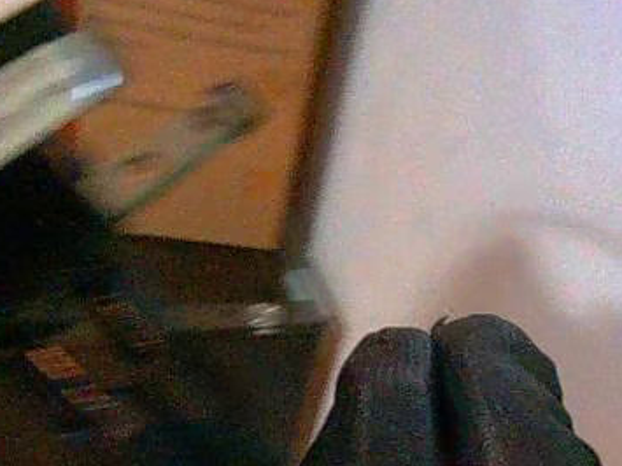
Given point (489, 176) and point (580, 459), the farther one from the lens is point (489, 176).
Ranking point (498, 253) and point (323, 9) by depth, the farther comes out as point (323, 9).
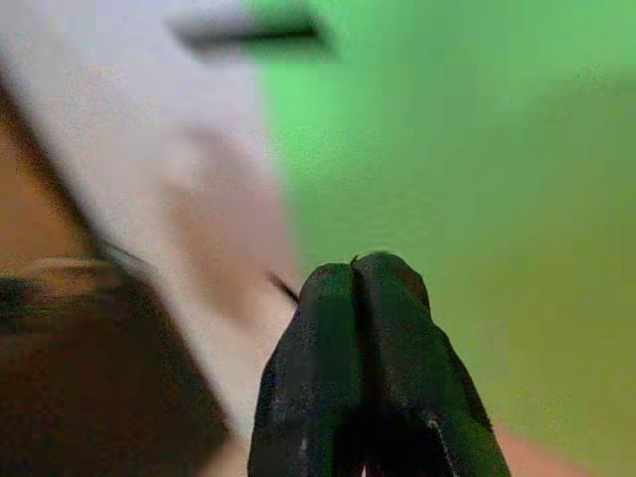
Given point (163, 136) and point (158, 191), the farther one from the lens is point (158, 191).
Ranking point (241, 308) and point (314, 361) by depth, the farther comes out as point (241, 308).
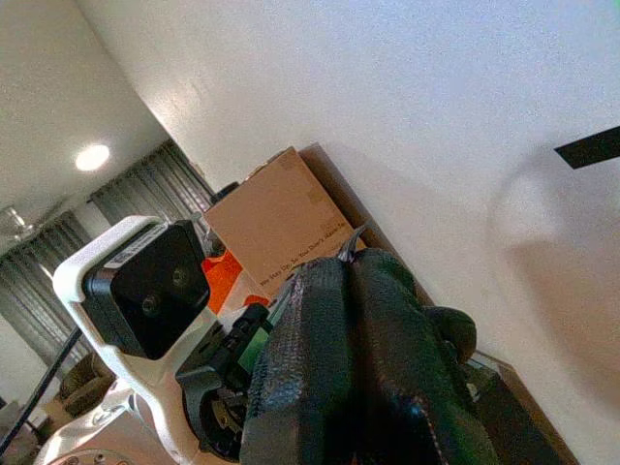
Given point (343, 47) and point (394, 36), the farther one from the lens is point (343, 47).
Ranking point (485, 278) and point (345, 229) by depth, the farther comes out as point (345, 229).
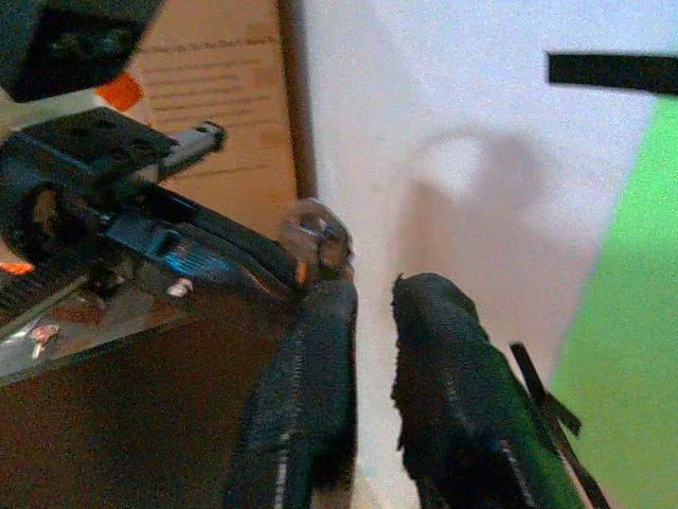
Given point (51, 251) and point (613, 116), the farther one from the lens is point (613, 116).
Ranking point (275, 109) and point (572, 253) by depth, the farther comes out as point (275, 109).
